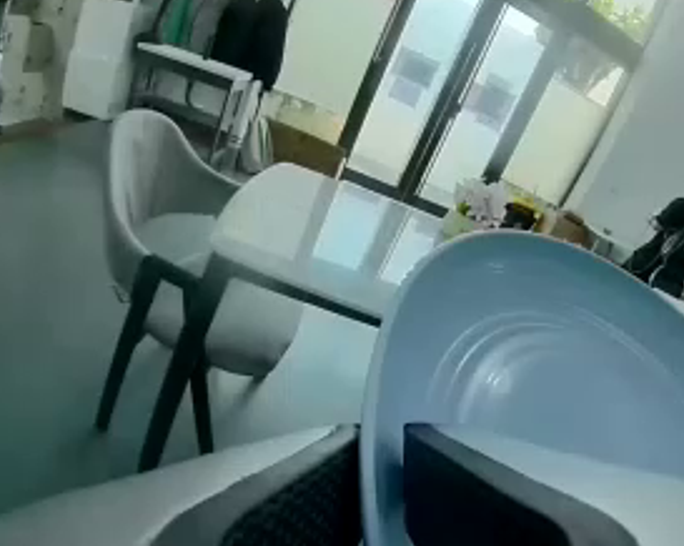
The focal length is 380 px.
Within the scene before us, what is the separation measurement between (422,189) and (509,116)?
1.15 meters

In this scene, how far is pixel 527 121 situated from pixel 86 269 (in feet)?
12.28

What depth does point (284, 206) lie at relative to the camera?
29.72 inches

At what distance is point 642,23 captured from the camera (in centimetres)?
272.2

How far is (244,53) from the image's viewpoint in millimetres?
2594

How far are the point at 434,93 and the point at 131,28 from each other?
2652mm

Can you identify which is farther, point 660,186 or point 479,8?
point 660,186

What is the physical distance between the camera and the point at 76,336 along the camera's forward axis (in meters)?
1.13

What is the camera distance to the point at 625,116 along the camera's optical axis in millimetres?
2967

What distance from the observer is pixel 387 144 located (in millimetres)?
3456

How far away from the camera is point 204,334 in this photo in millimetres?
614

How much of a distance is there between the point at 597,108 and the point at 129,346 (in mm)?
4374

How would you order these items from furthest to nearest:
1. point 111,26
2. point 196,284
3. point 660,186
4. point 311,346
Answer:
point 660,186
point 111,26
point 311,346
point 196,284

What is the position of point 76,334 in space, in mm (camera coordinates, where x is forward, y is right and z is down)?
(1134, -879, 213)

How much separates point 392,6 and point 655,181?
10.795 ft

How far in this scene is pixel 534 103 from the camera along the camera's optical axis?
3.21 metres

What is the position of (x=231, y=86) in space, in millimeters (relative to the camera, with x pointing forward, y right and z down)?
(2091, -681, -1111)

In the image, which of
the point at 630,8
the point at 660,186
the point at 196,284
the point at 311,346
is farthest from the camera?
the point at 660,186

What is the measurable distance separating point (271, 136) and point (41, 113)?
2028 millimetres

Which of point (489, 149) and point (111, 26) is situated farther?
point (489, 149)

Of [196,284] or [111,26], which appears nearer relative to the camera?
[196,284]

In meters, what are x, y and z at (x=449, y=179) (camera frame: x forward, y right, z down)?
(3.613, 1.077, -0.943)

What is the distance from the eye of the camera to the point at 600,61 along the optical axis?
2.98 m
